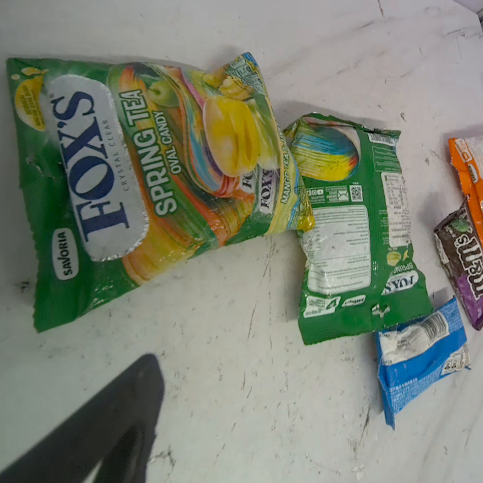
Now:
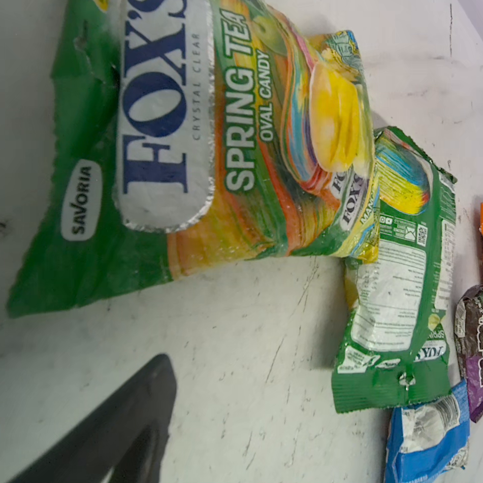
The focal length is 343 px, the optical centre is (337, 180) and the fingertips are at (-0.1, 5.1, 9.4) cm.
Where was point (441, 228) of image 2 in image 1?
[380, 180]
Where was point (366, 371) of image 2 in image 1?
[335, 310]
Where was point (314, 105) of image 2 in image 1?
[209, 133]
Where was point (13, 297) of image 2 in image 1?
[37, 320]
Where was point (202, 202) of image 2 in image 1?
[141, 230]
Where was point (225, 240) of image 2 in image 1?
[164, 250]
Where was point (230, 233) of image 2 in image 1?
[166, 244]
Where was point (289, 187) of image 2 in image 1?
[204, 198]
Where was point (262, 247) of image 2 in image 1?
[196, 246]
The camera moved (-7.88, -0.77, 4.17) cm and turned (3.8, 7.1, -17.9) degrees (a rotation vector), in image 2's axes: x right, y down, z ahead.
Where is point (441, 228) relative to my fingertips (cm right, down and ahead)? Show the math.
Same point in image 1: (380, 180)
Lens distortion: small
Without the rotation = (380, 180) rotated by (-3.8, -7.1, 17.9) degrees = (332, 209)
Disparity in x = 332 - 441 = -109 px
Pixels from centre = 332 - 337 = -5 px
Depth = (focal length * move right - pixels from centre * move ahead) / disparity = (343 * (-7.88) - (-5) * 4.17) / (-109) = (-2702.84 - (-20.85)) / (-109) = -2681.99 / (-109) = 24.6 cm
Right of the camera ~ 7.5 cm
Down from the camera ~ 3.2 cm
Offset = (right, down, depth) - fingertips = (7.5, 3.2, 24.6) - (-0.1, 5.1, 9.4) = (7.6, -1.9, 15.2) cm
Is that point where the fingertips would close? no
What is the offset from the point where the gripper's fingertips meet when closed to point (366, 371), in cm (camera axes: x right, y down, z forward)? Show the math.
Same point in image 1: (335, 310)
Lens distortion: small
Without the rotation = (335, 310) rotated by (-3.8, -7.1, 17.9) degrees = (247, 325)
Disparity in x = 247 - 366 = -119 px
Pixels from centre = 247 - 337 = -90 px
Depth = (focal length * move right - pixels from centre * move ahead) / disparity = (343 * (-7.88) - (-90) * 4.17) / (-119) = (-2702.84 - (-375.3)) / (-119) = -2327.54 / (-119) = 19.6 cm
Right of the camera ~ 1.7 cm
Down from the camera ~ 10.2 cm
Offset = (right, down, depth) - fingertips = (1.7, 10.2, 19.6) - (-0.1, 5.1, 9.4) = (1.8, 5.1, 10.2) cm
Is that point where the fingertips would close? no
